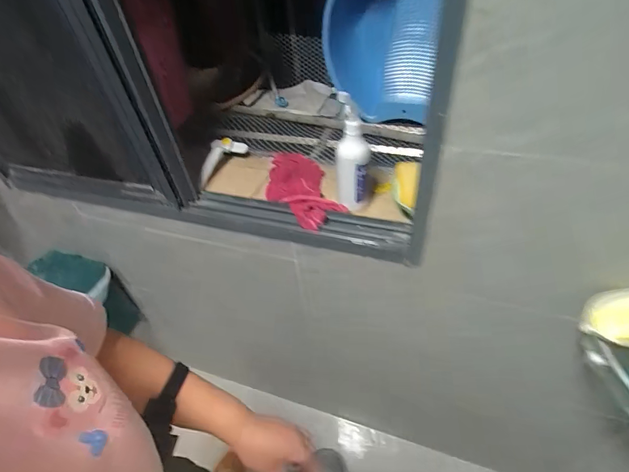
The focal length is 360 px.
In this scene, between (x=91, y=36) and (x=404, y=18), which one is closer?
(x=91, y=36)

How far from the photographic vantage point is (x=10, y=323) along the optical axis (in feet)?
0.820

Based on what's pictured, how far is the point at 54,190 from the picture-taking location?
2.844 ft

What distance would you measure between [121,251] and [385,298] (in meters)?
0.728

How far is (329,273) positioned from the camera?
2.457ft

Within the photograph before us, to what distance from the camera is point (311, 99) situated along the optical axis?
1.211 m

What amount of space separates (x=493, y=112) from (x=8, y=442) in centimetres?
52.4

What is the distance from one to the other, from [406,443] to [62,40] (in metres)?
1.482

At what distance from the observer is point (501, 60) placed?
37.9 cm

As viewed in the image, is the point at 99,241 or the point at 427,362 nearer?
the point at 427,362

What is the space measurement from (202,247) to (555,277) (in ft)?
2.304

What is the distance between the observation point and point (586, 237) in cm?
51.0

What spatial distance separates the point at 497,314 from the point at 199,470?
728mm

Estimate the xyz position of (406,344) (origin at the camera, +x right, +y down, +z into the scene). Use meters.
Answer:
(0.213, 0.251, 0.838)

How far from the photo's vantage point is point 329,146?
0.989m

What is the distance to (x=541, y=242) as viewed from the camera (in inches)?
21.09

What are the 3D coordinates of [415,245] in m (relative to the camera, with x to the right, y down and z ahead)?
(0.174, 0.017, 0.621)

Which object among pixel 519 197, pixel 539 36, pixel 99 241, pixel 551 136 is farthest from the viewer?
pixel 99 241

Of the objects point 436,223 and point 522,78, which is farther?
point 436,223

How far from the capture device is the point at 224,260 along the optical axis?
0.853m

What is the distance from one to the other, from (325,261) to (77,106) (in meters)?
0.538

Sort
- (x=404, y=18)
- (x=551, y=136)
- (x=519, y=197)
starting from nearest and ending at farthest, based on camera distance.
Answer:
1. (x=551, y=136)
2. (x=519, y=197)
3. (x=404, y=18)

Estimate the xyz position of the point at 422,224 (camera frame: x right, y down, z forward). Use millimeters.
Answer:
(179, -18, 598)
